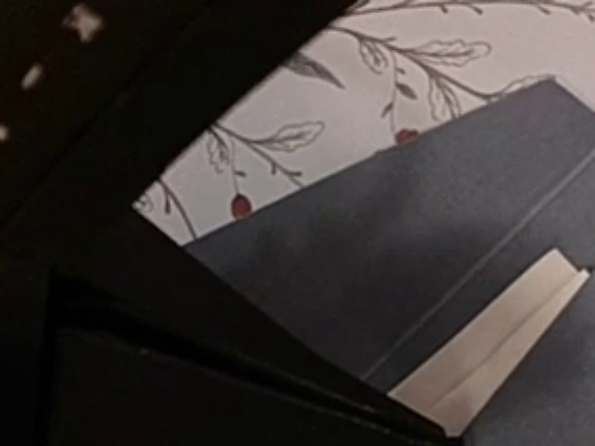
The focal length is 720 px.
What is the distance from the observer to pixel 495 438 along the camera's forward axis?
0.425 feet

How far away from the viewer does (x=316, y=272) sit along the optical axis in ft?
0.52

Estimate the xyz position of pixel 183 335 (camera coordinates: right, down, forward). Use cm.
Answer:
(-1.5, 1.5, 9.5)

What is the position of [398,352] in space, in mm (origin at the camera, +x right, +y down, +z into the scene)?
(21, 27, 145)

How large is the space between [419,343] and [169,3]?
4.49 inches

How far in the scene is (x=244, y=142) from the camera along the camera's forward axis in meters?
0.18

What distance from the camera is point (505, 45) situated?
156 millimetres

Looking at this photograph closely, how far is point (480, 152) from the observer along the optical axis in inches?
5.91

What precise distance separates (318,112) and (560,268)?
0.07m

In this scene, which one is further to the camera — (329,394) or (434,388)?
(434,388)

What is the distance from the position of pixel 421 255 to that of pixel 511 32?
0.185 feet

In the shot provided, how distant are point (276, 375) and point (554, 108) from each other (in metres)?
0.09

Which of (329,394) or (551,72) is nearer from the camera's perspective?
(329,394)

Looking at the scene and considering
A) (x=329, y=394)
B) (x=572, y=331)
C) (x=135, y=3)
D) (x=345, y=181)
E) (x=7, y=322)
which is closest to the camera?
(x=135, y=3)

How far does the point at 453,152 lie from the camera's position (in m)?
0.15

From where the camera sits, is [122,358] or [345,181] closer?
[122,358]

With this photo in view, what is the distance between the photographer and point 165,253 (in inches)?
4.08

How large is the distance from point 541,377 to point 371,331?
0.123 ft

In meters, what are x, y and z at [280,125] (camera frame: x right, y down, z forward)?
(-0.004, -0.024, 0.178)

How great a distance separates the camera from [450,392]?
137 millimetres

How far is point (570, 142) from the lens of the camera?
14.1 cm

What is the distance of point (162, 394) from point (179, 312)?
1.4 cm

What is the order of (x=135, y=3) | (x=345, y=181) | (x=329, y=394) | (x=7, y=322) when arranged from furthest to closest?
(x=345, y=181) → (x=329, y=394) → (x=7, y=322) → (x=135, y=3)
